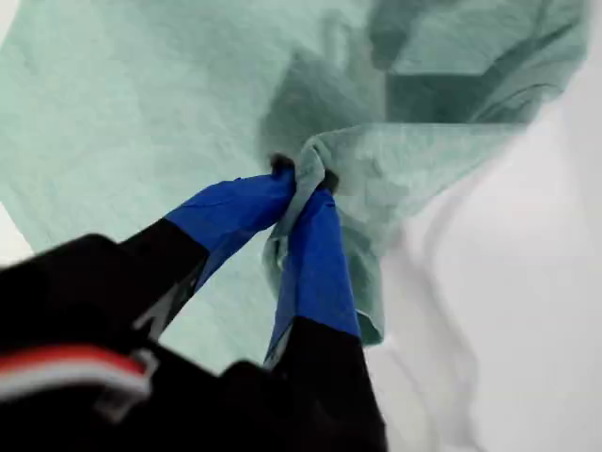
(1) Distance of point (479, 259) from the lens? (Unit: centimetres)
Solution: about 23.9 centimetres
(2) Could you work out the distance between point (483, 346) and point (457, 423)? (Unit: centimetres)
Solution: about 6.0 centimetres
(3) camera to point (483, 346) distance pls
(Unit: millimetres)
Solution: about 253 millimetres
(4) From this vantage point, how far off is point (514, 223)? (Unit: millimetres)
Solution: about 225 millimetres
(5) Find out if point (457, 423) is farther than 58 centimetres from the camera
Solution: no
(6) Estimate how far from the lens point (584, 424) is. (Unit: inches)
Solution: about 9.6 inches
